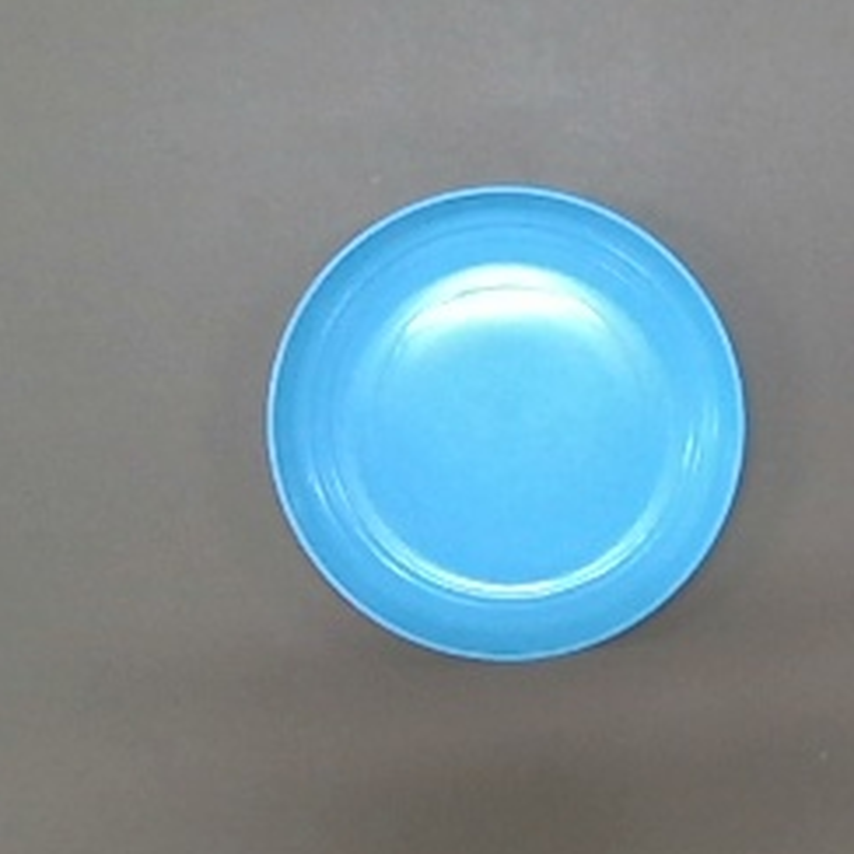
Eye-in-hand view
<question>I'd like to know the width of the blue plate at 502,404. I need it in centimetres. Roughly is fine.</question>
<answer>20 centimetres</answer>
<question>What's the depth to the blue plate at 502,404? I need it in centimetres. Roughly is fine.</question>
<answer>58 centimetres</answer>
